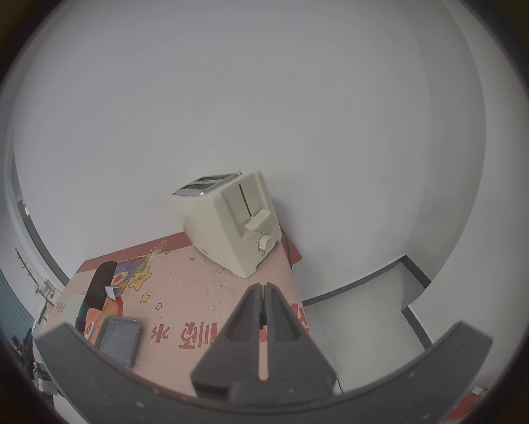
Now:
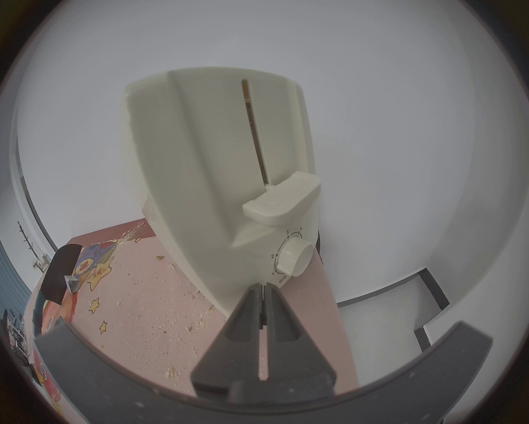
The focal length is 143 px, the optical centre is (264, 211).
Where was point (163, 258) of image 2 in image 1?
[194, 258]
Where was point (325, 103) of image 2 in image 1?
[285, 150]
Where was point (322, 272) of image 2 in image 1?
[283, 252]
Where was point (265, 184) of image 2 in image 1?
[250, 216]
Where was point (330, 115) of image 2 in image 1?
[290, 157]
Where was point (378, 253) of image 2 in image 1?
[349, 246]
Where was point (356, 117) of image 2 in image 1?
[308, 155]
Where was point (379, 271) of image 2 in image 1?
[356, 261]
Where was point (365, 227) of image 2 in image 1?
[331, 227]
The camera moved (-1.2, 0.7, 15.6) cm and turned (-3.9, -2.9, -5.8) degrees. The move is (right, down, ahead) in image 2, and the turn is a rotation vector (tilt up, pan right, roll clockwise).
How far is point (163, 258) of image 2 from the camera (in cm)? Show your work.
Same point in image 1: (194, 258)
Lens distortion: too large to triangulate
Estimated depth ≈ 18.7 cm
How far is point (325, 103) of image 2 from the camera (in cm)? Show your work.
Same point in image 1: (285, 150)
Lens distortion: too large to triangulate
Estimated depth ≈ 20.8 cm
